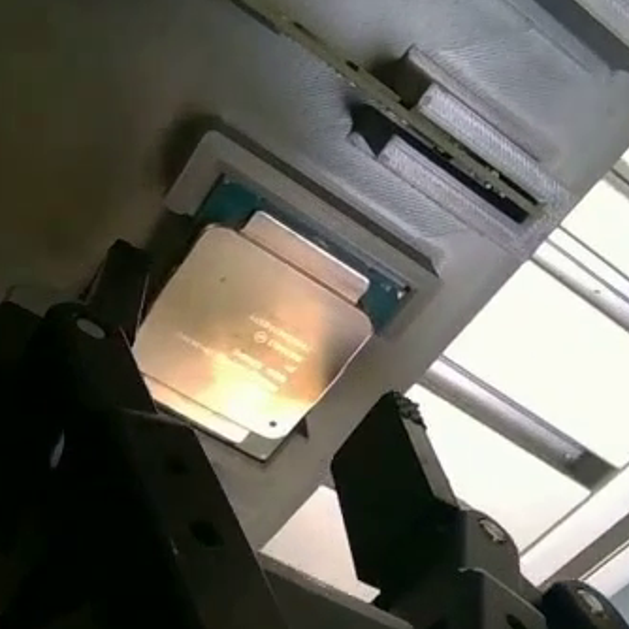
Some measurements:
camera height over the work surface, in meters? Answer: 0.154 m.
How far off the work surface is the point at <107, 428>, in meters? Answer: 0.082 m.
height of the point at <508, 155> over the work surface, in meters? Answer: 0.029 m.
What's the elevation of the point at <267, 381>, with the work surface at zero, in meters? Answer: 0.018 m.
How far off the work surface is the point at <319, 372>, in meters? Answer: 0.019 m.
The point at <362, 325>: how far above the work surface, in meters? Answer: 0.019 m.
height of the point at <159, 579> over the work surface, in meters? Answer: 0.104 m.
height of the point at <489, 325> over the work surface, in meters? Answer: 0.000 m.
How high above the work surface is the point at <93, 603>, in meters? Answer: 0.102 m.
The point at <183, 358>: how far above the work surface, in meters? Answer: 0.018 m.
